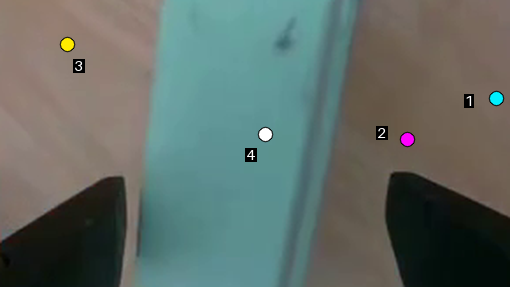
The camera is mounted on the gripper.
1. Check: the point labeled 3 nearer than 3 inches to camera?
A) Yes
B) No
B
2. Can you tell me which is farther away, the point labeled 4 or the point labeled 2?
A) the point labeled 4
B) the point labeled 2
B
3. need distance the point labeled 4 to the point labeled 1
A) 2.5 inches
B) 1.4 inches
A
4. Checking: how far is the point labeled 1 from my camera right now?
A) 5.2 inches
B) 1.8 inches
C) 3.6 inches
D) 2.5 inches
A
